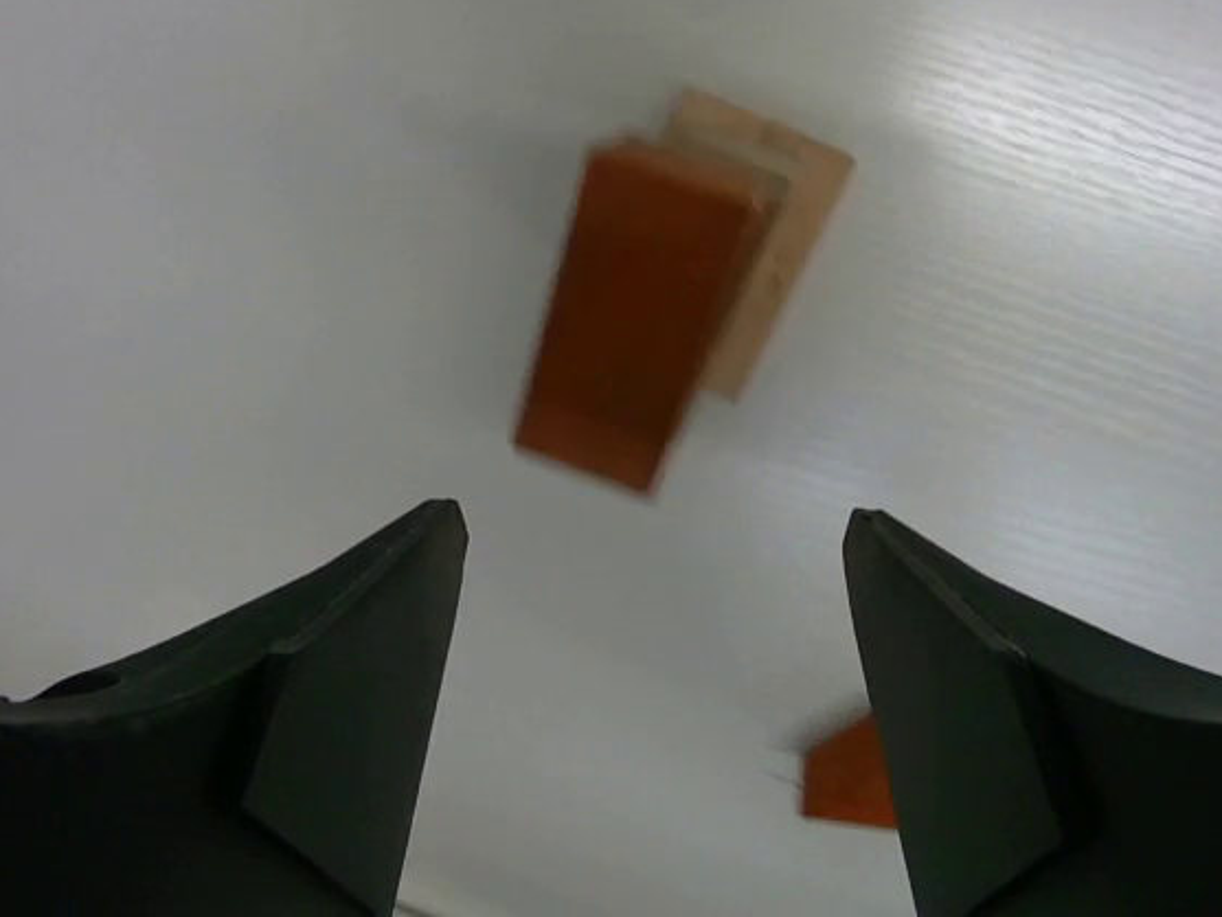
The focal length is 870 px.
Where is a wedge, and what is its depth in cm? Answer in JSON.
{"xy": [850, 775], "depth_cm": 28.1}
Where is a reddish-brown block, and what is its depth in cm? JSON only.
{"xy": [637, 314], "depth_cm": 15.2}
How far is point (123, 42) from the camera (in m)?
0.260
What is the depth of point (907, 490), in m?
0.264
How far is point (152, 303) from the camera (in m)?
0.291
